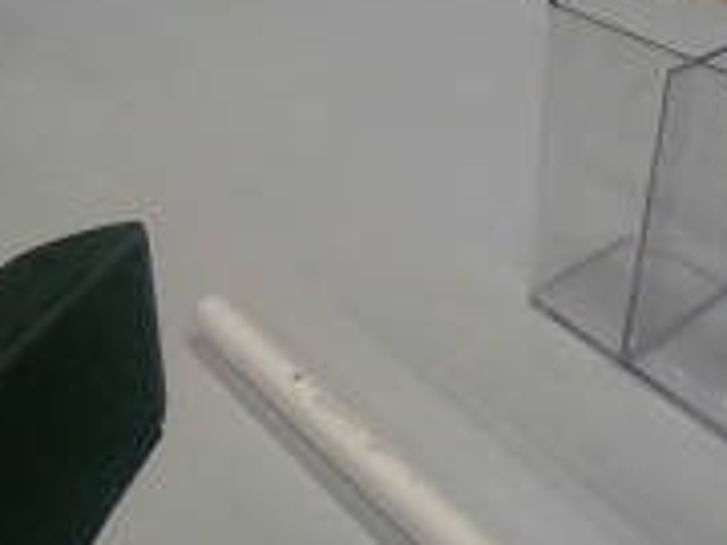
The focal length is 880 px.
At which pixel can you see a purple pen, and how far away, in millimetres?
no purple pen in view
